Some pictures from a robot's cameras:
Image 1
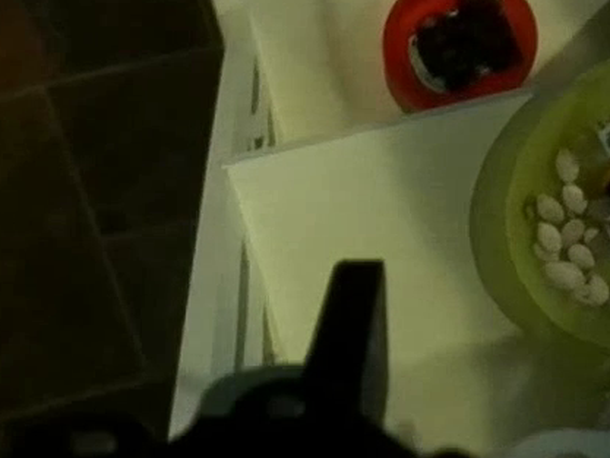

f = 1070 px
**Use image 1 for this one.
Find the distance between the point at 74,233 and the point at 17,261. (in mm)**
61 millimeters.

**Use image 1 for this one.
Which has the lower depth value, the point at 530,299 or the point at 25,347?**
The point at 530,299.

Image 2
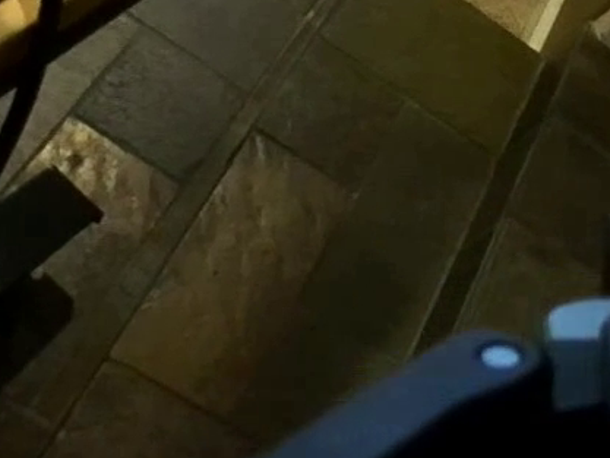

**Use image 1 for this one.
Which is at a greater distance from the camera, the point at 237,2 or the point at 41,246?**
The point at 41,246.

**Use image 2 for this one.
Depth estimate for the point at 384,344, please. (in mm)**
1184 millimeters.

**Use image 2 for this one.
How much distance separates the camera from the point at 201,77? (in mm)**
1362 millimeters.

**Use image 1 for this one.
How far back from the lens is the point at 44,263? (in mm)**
1069 millimeters.

